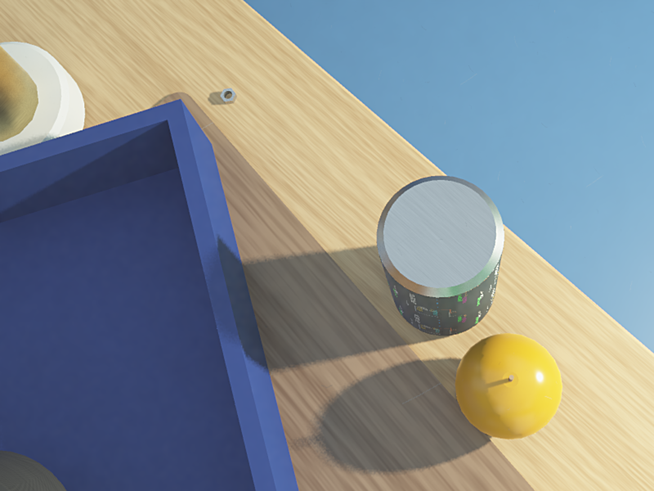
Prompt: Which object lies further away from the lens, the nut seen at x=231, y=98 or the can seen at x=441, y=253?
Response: nut

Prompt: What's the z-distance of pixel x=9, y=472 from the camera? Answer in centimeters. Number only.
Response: 50.0

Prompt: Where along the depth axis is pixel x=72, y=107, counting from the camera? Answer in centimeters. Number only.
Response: 63.6

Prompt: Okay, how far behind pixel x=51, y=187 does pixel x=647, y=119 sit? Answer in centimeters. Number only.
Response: 65.1

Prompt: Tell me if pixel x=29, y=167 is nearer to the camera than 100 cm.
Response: Yep

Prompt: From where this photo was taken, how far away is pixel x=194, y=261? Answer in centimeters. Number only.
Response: 61.4

